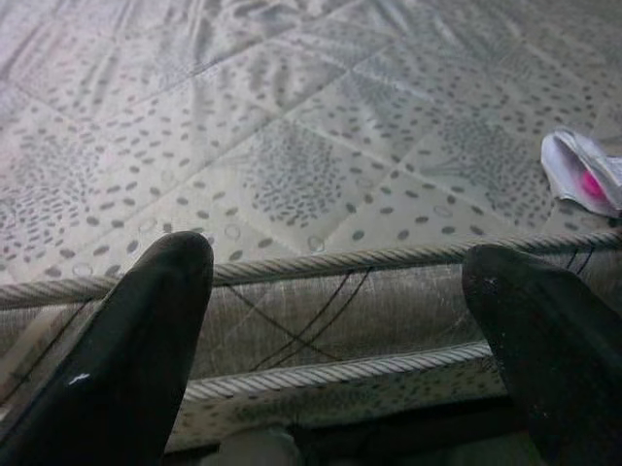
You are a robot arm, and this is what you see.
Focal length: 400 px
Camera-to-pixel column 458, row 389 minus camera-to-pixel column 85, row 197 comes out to 7.6 cm.
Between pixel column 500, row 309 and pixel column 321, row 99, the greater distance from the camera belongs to pixel column 321, row 99.
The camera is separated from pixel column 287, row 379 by 22.3 cm.
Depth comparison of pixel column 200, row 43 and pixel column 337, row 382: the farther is pixel column 200, row 43.
